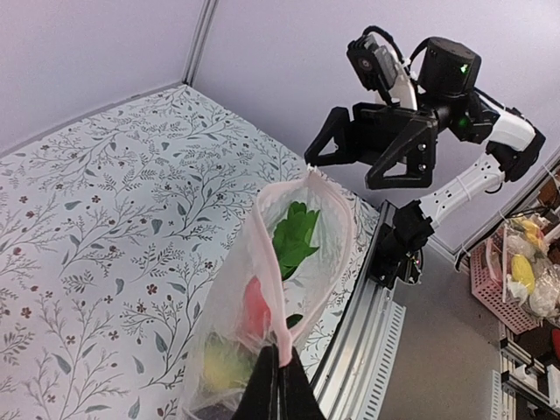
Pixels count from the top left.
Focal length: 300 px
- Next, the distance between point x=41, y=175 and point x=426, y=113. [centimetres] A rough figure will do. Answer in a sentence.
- Measured in 3D, the distance from point x=41, y=175 to point x=426, y=113 is 63 centimetres.
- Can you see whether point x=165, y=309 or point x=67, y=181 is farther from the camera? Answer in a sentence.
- Between point x=165, y=309 and point x=67, y=181, the more distant from the lens is point x=67, y=181.
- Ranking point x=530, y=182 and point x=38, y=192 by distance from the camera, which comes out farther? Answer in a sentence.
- Between point x=530, y=182 and point x=38, y=192, the more distant from the lens is point x=530, y=182.
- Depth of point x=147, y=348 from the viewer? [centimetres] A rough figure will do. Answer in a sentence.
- From the lens, point x=147, y=348 is about 35 centimetres away.
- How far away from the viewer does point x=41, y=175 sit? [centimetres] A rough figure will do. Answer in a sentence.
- Point x=41, y=175 lies at roughly 44 centimetres from the camera.
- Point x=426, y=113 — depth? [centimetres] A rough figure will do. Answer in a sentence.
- The distance from the camera to point x=426, y=113 is 27 centimetres.
